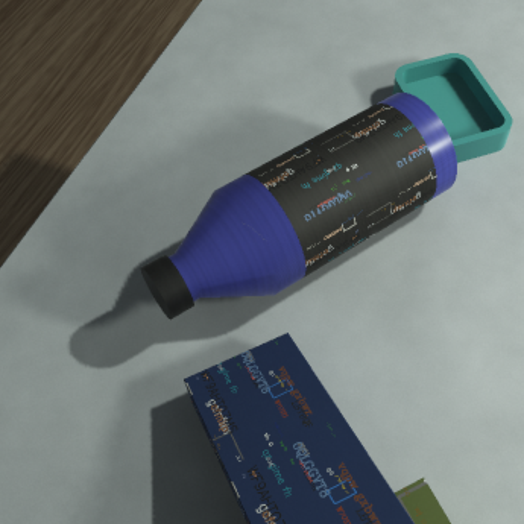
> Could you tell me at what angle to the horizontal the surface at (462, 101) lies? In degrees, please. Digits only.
0
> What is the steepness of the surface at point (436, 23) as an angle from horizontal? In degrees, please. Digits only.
0
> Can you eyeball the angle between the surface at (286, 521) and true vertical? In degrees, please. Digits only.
73
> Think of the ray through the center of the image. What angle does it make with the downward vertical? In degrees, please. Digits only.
33
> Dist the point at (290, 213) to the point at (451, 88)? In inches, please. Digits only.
7.3
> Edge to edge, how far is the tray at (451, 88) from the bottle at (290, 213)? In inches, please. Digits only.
0.7
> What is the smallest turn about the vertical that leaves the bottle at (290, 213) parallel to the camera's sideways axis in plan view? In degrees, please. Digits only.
34
